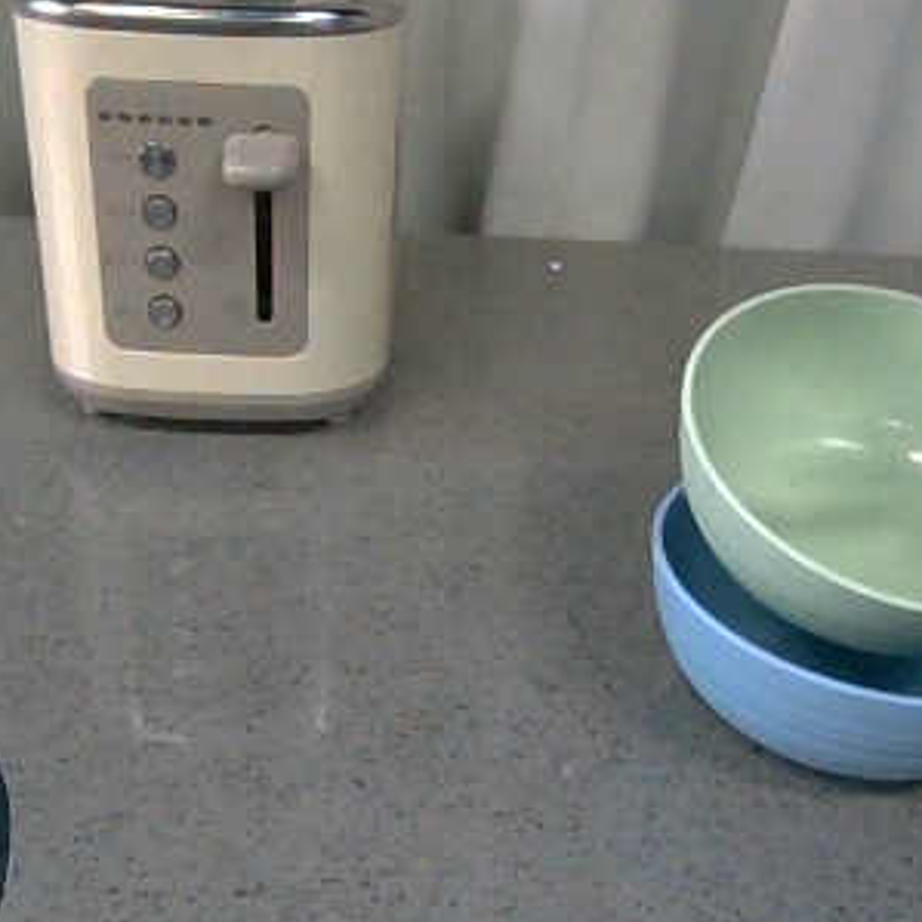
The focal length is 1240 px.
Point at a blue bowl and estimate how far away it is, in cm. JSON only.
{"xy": [843, 710], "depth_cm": 33.1}
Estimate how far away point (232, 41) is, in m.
0.445
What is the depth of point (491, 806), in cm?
36.1
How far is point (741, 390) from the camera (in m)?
0.406
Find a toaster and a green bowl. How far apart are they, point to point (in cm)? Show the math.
Toaster: at (205, 63), depth ≈ 44.9 cm
Green bowl: at (843, 504), depth ≈ 42.6 cm
Offset in the image plane ≈ 27.7 cm
Depth offset = 44.9 − 42.6 = 2.3 cm
Straight-line distance = √(offset in the image plane² + depth offset²) = √(27.7² + 2.3²) = 27.8 cm
